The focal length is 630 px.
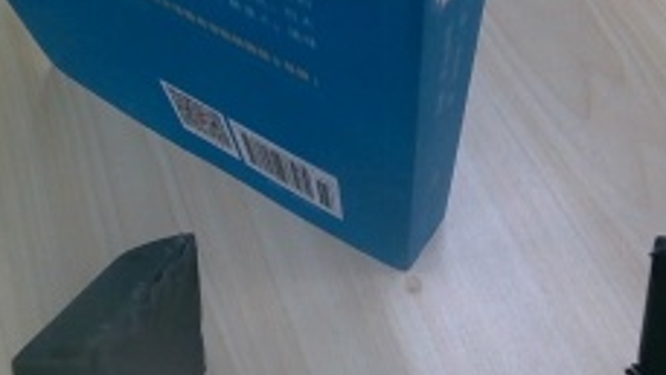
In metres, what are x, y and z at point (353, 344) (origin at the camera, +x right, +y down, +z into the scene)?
(0.007, 0.051, 0.203)

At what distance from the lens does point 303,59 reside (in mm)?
143

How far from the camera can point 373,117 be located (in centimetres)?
14.5

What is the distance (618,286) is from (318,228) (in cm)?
10.3

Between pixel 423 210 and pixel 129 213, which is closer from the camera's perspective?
pixel 423 210

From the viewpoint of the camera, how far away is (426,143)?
0.151 metres

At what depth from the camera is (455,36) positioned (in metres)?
0.131

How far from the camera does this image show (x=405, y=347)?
0.201 metres

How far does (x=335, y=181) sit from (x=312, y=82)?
0.043m

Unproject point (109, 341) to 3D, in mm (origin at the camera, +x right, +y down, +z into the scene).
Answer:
(-22, 15, 63)

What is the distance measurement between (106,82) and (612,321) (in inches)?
7.74

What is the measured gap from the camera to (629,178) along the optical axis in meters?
0.222

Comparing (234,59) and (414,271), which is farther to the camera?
(414,271)

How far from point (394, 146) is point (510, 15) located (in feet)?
0.457

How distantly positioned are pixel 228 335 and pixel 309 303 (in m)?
0.029

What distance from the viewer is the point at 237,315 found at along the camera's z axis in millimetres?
212

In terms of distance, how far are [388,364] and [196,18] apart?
11.7 cm

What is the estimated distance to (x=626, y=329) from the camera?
0.197 meters

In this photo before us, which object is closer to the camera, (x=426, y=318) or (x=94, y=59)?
(x=426, y=318)

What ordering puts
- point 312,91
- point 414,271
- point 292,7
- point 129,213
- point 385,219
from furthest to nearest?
point 129,213
point 414,271
point 385,219
point 312,91
point 292,7

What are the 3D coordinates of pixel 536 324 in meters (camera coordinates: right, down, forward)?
(0.067, 0.045, 0.201)

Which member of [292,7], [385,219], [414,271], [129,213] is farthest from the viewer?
[129,213]

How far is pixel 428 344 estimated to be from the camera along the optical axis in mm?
201
